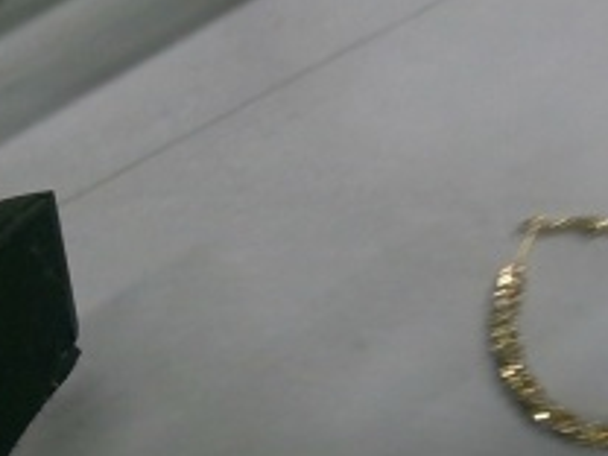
[request] Where along the depth axis is the point at (331, 381), counting from the camera, in centimeters? Digits only.
[reply] 11
[request] distance from camera to the point at (264, 334), in centimeters? Digits only.
[reply] 11
[request] Where along the depth axis is the point at (16, 16), counting from the camera, in centimeters? Digits only.
[reply] 12
[request] How far from the camera would you say the point at (264, 378) is, in centimeters? Digits only.
[reply] 11
[request] Judging from the image, how far is the point at (489, 422) from the point at (264, 378), in centimeters? Digits only.
[reply] 4
[request] What distance is there between the point at (226, 65) and the point at (264, 334), in centimeters? Digits only.
[reply] 5
